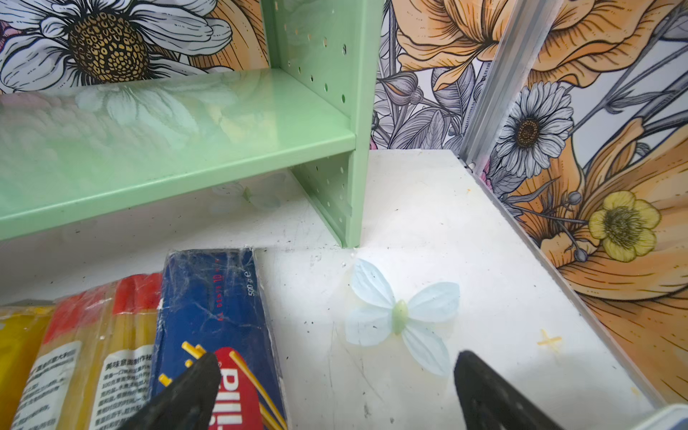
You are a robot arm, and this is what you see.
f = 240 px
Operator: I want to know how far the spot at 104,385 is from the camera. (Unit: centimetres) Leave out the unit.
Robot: 14.4
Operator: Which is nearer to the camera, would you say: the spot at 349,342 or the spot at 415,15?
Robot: spot at 349,342
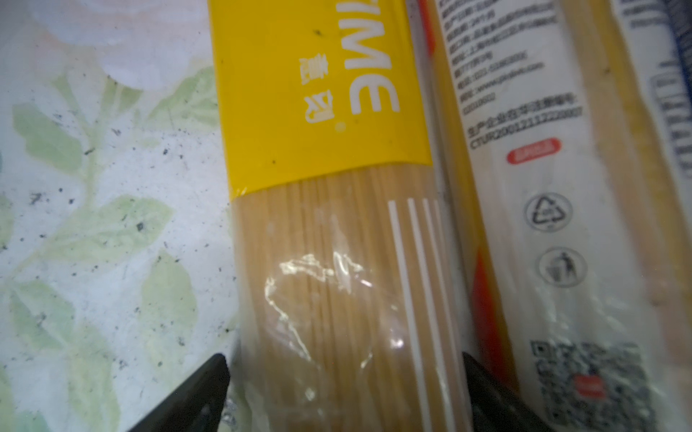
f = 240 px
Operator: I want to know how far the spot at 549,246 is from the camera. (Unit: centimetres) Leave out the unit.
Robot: 7.1
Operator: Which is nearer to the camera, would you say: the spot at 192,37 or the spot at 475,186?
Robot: spot at 475,186
